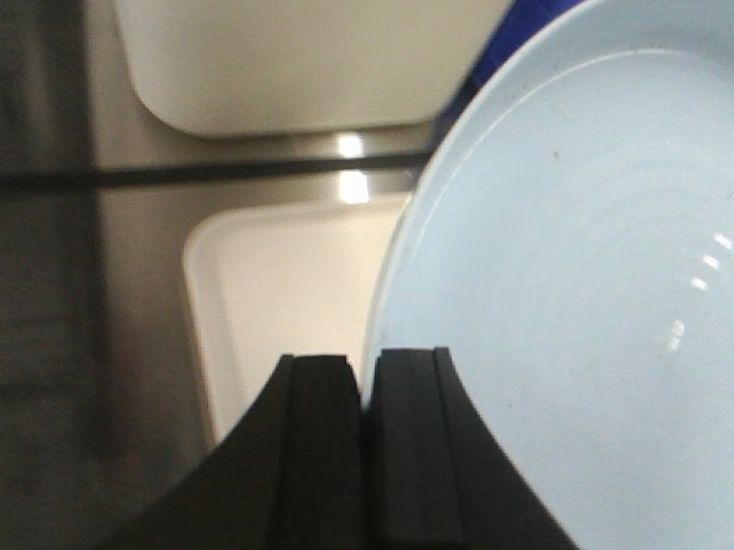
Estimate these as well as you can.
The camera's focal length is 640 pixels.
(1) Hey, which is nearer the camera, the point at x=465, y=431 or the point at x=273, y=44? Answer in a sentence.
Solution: That would be the point at x=465, y=431.
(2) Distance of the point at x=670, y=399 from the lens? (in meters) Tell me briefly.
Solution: Roughly 0.168 m from the viewpoint.
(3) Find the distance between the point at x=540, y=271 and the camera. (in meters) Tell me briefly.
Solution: 0.152 m.
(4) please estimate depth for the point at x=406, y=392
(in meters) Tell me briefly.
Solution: Depth: 0.102 m.
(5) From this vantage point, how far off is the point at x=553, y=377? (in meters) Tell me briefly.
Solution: 0.155 m.
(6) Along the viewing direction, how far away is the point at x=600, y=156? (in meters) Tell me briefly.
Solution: 0.154 m or so.
